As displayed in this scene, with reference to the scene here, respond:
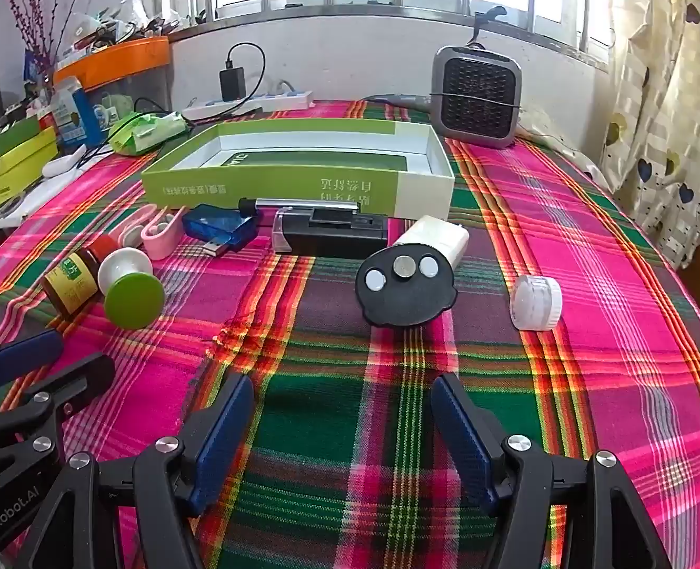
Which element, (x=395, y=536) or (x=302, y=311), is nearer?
(x=395, y=536)

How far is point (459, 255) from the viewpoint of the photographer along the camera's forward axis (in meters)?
0.171

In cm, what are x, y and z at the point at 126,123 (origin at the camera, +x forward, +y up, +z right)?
(36.7, 25.3, -34.1)

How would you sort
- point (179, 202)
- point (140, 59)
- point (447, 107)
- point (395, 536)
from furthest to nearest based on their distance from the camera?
point (140, 59), point (447, 107), point (179, 202), point (395, 536)

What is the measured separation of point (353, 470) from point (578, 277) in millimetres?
188

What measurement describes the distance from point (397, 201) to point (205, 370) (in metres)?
0.157

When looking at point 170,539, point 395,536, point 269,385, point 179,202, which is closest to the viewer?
point 170,539

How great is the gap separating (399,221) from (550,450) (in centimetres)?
16.9

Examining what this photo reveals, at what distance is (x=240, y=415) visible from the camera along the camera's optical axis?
97mm

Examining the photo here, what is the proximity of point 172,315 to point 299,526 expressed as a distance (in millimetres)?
120

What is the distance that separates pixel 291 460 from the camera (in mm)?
100

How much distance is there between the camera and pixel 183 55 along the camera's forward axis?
0.553 meters

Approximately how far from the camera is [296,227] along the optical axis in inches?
7.08

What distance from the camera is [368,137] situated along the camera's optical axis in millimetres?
318

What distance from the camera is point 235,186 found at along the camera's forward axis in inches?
8.48

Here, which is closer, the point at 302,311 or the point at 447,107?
the point at 302,311

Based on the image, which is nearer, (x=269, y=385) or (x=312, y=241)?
(x=269, y=385)

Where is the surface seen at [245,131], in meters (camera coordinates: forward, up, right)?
(0.324, 0.174, -0.116)

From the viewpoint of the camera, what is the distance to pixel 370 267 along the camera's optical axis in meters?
0.154

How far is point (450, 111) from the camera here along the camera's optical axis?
1.158ft

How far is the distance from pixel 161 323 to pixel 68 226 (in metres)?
0.226

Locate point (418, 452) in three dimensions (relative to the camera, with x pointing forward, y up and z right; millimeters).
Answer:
(104, -60, 25)

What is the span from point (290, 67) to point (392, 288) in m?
0.648
